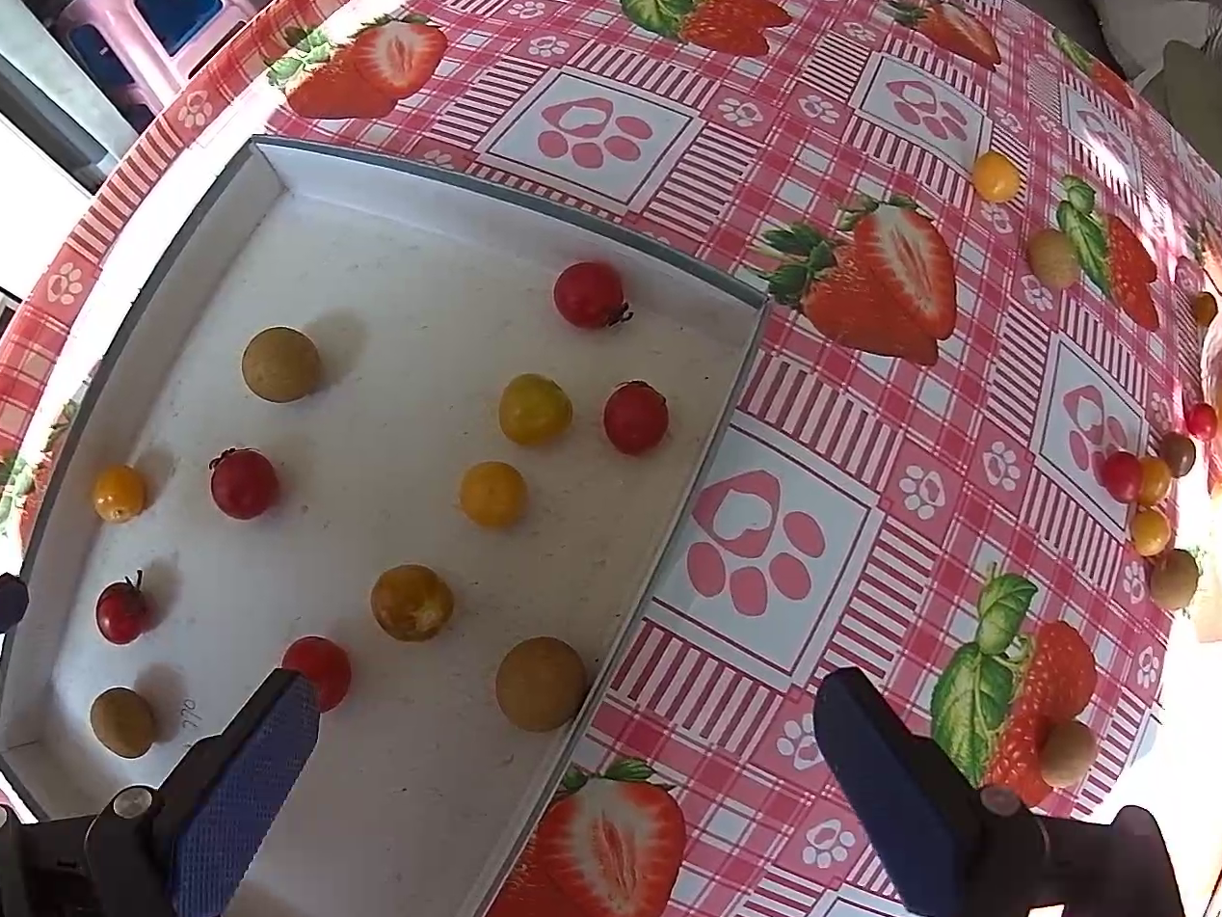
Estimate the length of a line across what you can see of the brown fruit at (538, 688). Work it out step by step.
Actual size ~ 2.7 cm
Endpoints: (521, 728), (561, 640)
Size in pixels = sqrt((561 - 521)**2 + (728 - 640)**2) = 97 px
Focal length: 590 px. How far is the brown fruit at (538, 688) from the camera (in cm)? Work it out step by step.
Depth = focal length * actual size / size in pixels = 590 * 2.7 / 97 = 16.4 cm
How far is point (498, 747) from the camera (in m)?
0.172
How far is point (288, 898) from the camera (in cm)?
16.6
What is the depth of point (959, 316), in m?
0.189
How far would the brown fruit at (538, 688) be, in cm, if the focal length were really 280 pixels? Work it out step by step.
Depth = focal length * actual size / size in pixels = 280 * 2.7 / 97 = 7.8 cm
